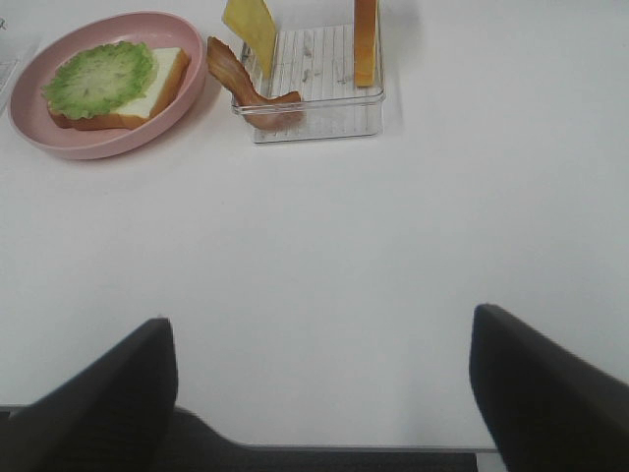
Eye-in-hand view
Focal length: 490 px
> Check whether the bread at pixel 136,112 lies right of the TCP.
No
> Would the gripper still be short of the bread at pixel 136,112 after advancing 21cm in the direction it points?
Yes
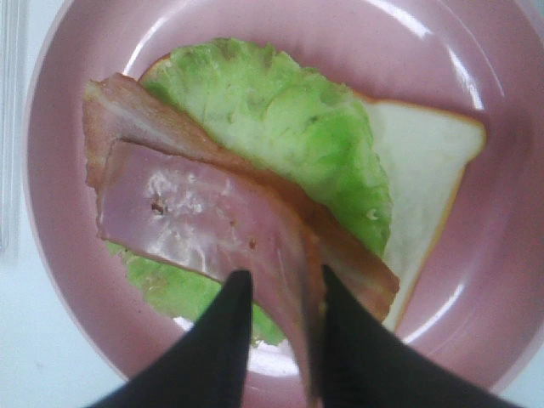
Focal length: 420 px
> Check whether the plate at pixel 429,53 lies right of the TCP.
Yes
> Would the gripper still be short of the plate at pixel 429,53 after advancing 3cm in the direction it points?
Yes
